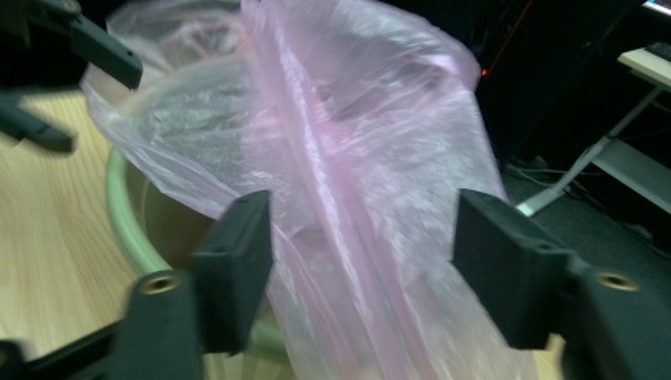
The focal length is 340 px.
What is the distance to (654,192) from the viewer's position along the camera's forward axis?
1.48 m

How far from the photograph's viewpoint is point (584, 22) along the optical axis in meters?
1.33

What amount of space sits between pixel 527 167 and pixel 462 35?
0.88 meters

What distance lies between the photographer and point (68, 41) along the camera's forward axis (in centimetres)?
21.4

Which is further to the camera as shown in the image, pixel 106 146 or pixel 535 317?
pixel 106 146

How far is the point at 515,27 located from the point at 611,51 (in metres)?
0.51

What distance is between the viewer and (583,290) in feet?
0.20

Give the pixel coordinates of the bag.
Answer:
(356, 238)

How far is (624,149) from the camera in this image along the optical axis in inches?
59.79

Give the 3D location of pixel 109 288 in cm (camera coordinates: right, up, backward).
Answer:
(-20.1, -8.8, -30.6)

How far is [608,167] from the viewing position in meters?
1.56

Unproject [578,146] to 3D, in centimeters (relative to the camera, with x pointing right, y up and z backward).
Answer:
(121.1, 22.2, -168.9)

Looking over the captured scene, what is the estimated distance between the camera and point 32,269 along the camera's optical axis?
0.30 m

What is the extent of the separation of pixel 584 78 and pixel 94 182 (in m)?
1.67

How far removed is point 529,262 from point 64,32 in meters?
0.25

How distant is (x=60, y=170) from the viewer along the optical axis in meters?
0.38

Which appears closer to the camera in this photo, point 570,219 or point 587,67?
point 587,67
